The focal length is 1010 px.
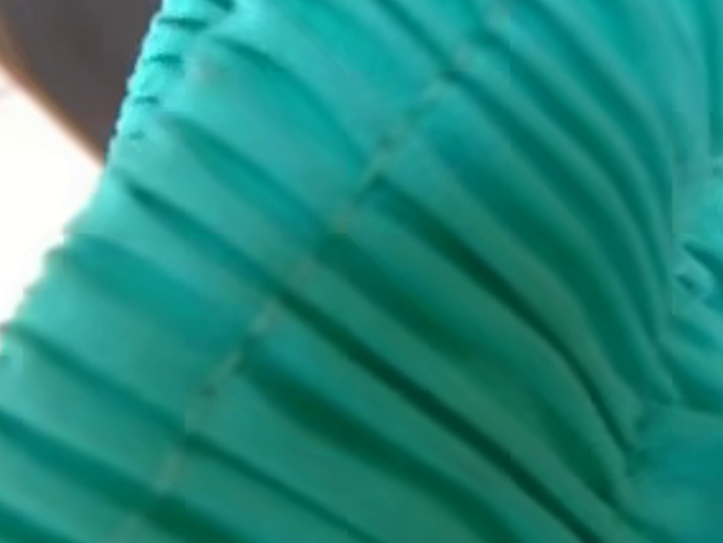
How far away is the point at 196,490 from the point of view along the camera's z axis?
69 millimetres

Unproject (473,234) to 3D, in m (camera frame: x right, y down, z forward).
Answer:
(0.009, -0.003, 0.077)

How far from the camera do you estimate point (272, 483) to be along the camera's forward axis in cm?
6.8

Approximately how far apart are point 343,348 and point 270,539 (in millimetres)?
15

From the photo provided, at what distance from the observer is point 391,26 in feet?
0.264

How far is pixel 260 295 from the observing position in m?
0.073

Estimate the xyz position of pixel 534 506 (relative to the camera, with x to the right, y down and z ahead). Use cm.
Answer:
(1.3, 1.8, 7.4)

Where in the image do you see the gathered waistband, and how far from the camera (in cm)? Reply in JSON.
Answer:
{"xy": [381, 407], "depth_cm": 7.2}

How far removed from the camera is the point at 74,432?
67 mm

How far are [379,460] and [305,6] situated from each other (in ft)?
0.112

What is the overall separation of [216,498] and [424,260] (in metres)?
0.023

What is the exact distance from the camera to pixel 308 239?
74 mm

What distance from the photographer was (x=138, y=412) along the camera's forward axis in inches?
2.72

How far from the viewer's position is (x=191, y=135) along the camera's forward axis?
7.2 cm
